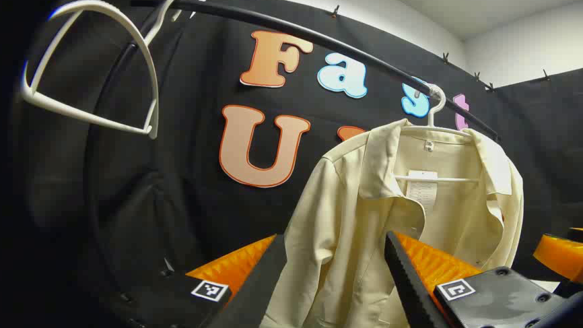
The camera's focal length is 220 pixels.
1. Which is closer: the spot at pixel x=431, y=182, the spot at pixel x=316, y=88?
A. the spot at pixel x=316, y=88
B. the spot at pixel x=431, y=182
B.
2. Camera-to-spot at pixel x=217, y=188 range?
A. 1.378 metres
B. 0.758 metres
B.
3. i need the depth for the spot at pixel x=410, y=64
A. 0.429 metres
B. 0.809 metres
B.
4. Camera-to-spot at pixel x=318, y=95 range?
A. 0.155 metres
B. 0.781 metres
C. 0.266 metres
D. 0.456 metres
B.
5. I'm wondering how far the spot at pixel x=217, y=188 is from the spot at pixel x=318, y=31.
A. 0.336 metres
B. 0.535 metres
C. 0.851 metres
C.
6. How far apart, point to point, are the spot at pixel x=316, y=88 and the spot at pixel x=410, y=64?
A. 0.512 metres
B. 0.299 metres
A.
